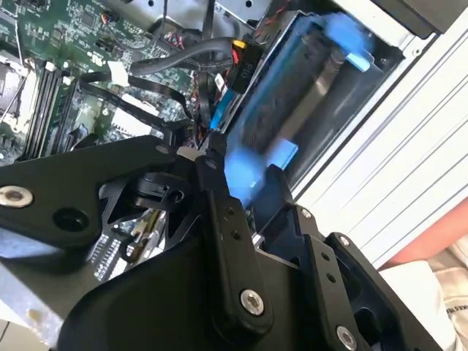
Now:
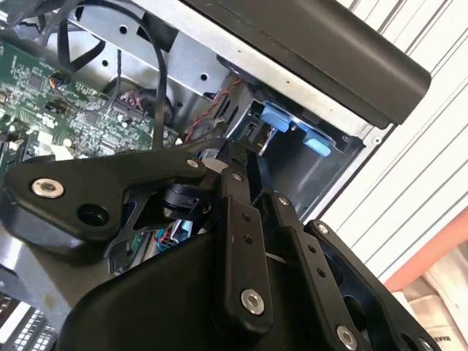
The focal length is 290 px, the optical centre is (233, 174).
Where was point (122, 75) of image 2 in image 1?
[167, 17]
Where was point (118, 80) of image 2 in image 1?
[163, 22]
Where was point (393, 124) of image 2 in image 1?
[435, 34]
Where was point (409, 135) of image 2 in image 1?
[449, 88]
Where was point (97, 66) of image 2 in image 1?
[144, 6]
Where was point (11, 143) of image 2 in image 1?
[64, 78]
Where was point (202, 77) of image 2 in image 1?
[247, 3]
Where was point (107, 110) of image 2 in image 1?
[151, 50]
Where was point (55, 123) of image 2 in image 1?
[103, 62]
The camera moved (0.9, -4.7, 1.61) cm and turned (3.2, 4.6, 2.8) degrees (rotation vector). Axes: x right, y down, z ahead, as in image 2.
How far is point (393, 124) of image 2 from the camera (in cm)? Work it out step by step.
Match in image 1: (435, 34)
Lens distortion: small
Without the rotation = (435, 34) rotated by (-3.2, -4.6, -2.8) degrees = (392, 51)
Shift in y = 51 - 124 = -73 px
Pixels from centre = 51 - 174 = -123 px
Depth = (focal length × move down - pixels from centre × move ahead) / shift = (290 × (-4.7) - (-123) × 1.61) / (-73) = (-1363 - (-198.03)) / (-73) = -1164.97 / (-73) = 16.0 cm
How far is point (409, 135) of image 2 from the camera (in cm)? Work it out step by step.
Match in image 1: (449, 88)
Lens distortion: small
Without the rotation = (449, 88) rotated by (-3.2, -4.6, -2.8) degrees = (408, 100)
Shift in y = 100 - 135 = -35 px
Pixels from centre = 100 - 174 = -74 px
Depth = (focal length × move down - pixels from centre × move ahead) / shift = (290 × (-4.7) - (-74) × 1.61) / (-35) = (-1363 - (-119.14)) / (-35) = -1243.86 / (-35) = 35.5 cm
